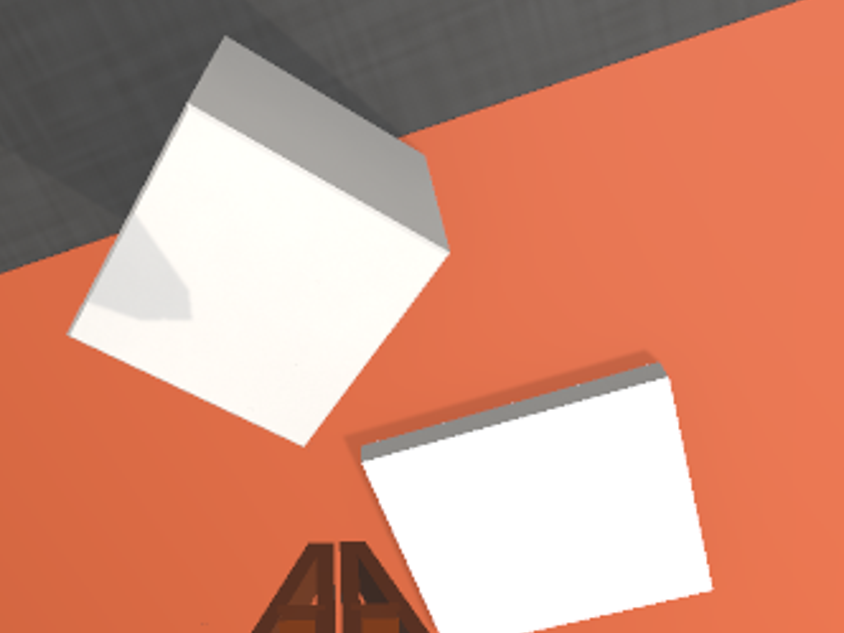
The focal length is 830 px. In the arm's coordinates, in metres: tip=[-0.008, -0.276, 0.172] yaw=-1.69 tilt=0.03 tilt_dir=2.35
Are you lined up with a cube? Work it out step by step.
Cube: at (265, 250)
Going straight down, the gripper lands at: (338, 286)
Offset right in the picture ≈ -0.013 m
Offset up in the picture ≈ 0.038 m
Picture right, in the arm's axes = (cos(yaw), sin(yaw)) = (cos(-1.69), sin(-1.69)) = (-0.119, -0.993)
Picture up, in the arm's axes = (-sin(yaw), cos(yaw)) = (0.993, -0.119)
Move = offset right × picture right + offset up × picture up = -0.013 × (-0.119, -0.993) + 0.038 × (0.993, -0.119) = (0.039, 0.008) m
New position = tip + move = (-0.008, -0.276) + (0.039, 0.008) = (0.031, -0.268) m
Length of the move = √(0.039² + 0.008²) = 0.040 m
Lined up (within 0.02 m)? 0.040 ≥ 0.02, so no
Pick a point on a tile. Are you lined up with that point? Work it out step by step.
Tile: at (545, 509)
Going straight down, the gripper lands at: (338, 286)
Offset right in the picture ≈ 0.061 m
Offset up in the picture ≈ -0.072 m
Picture right, in the arm's axes = (cos(yaw), sin(yaw)) = (cos(-1.69), sin(-1.69)) = (-0.119, -0.993)
Picture up, in the arm's axes = (-sin(yaw), cos(yaw)) = (0.993, -0.119)
Move = offset right × picture right + offset up × picture up = 0.061 × (-0.119, -0.993) + (-0.072) × (0.993, -0.119) = (-0.079, -0.052) m
New position = tip + move = (-0.008, -0.276) + (-0.079, -0.052) = (-0.087, -0.328) m
Length of the move = √((-0.079)² + (-0.052)²) = 0.095 m
Lined up (within 0.02 m)? 0.095 ≥ 0.02, so no
